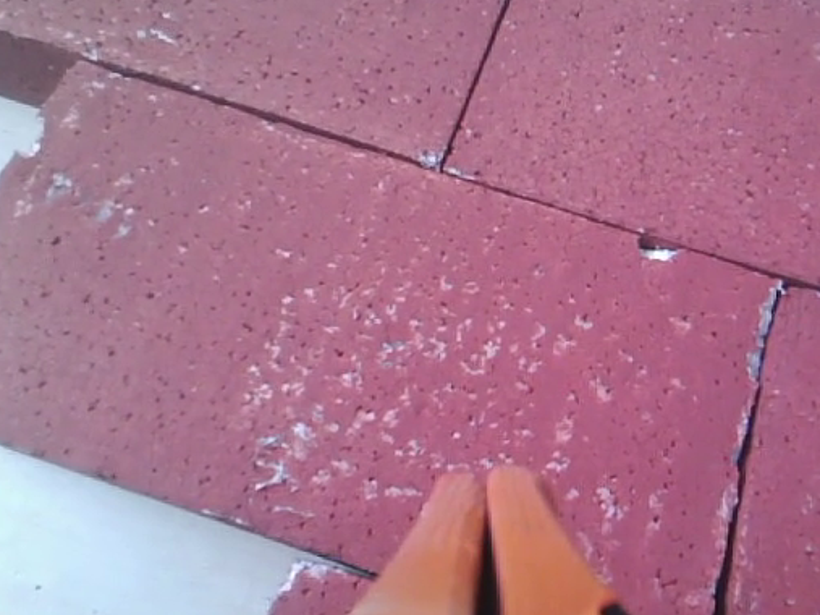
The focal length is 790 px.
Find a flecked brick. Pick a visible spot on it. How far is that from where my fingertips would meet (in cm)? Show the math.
Where the fingertips would meet: pixel (491, 529), depth: about 12.0 cm
Flecked brick: pixel (261, 324), depth: about 23.4 cm
Forward = object depth - fingertip depth = 23.4 - 12.0 = 11.4 cm
Right of the fingertips: about -6.8 cm
Down from the fingertips: about -3.0 cm
Total distance = sqrt(forward^2 + right^2 + down^2) = sqrt(11.4^2 + (-6.8)^2 + (-3.0)^2) = 13.6 cm
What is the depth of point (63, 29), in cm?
26.5
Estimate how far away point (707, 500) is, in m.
0.22
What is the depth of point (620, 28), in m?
0.27
